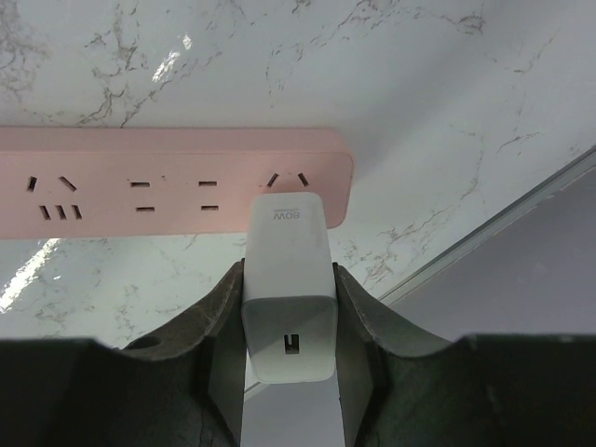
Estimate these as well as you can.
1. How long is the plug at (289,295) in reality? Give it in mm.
It measures roughly 74 mm.
